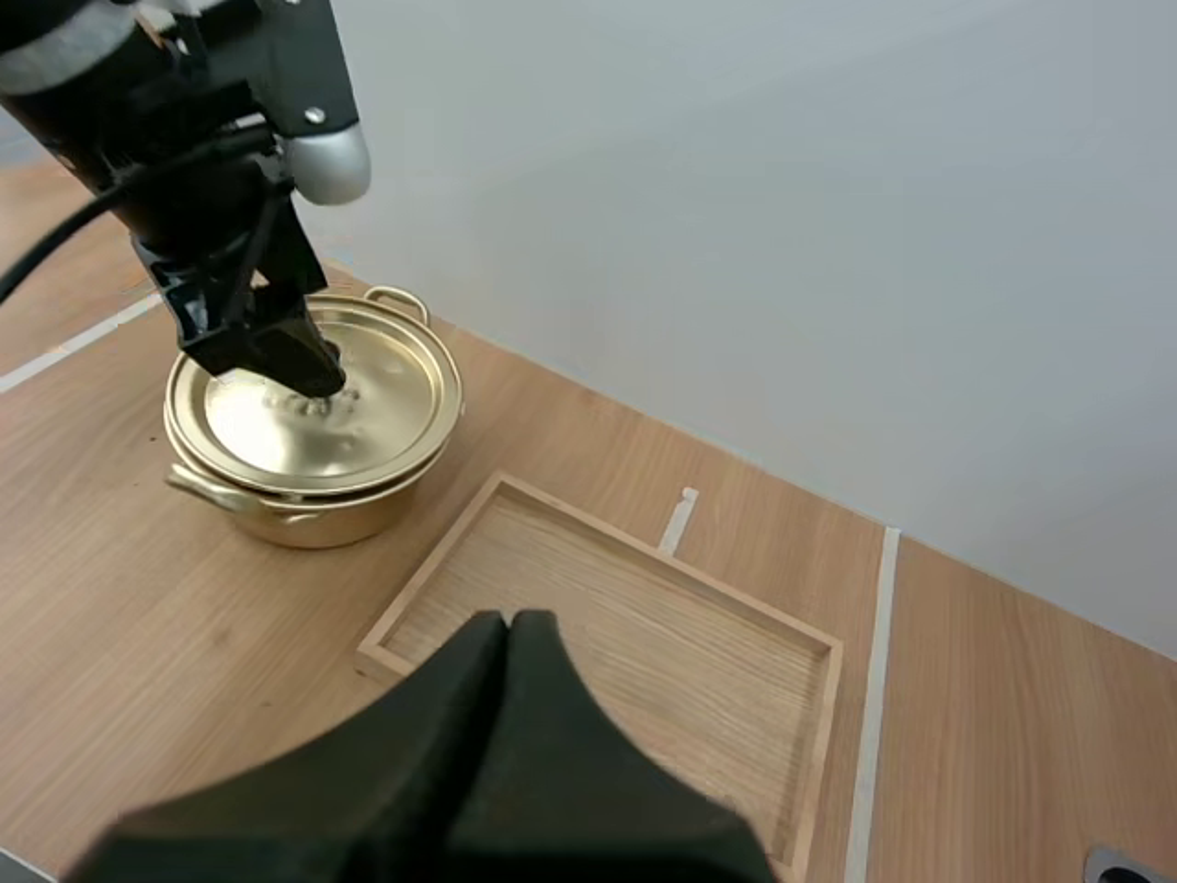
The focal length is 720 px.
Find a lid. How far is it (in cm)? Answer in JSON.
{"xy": [271, 440], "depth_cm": 40.2}
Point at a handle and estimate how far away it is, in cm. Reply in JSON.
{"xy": [377, 293], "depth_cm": 51.3}
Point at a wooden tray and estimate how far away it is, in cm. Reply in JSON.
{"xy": [721, 685], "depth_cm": 44.0}
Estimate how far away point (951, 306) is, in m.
0.453
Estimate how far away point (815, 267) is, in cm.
47.1
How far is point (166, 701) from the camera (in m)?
0.363
